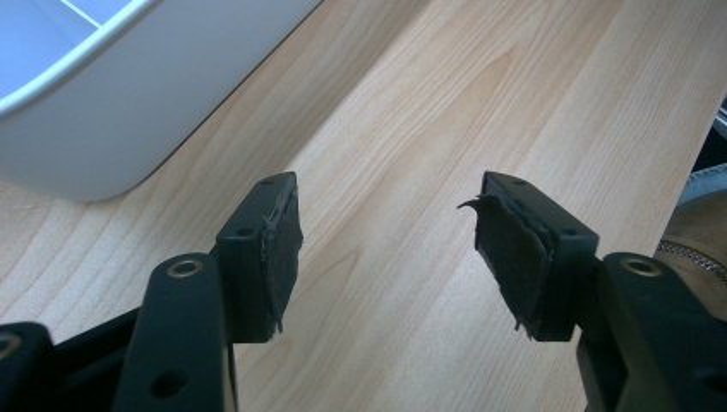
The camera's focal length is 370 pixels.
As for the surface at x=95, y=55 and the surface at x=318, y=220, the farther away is the surface at x=318, y=220.
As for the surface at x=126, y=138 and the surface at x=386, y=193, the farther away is the surface at x=386, y=193.
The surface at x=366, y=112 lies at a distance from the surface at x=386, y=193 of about 44 mm.
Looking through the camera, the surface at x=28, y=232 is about 155 mm away.
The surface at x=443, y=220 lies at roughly 181 mm from the camera.
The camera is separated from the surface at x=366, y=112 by 190 mm.
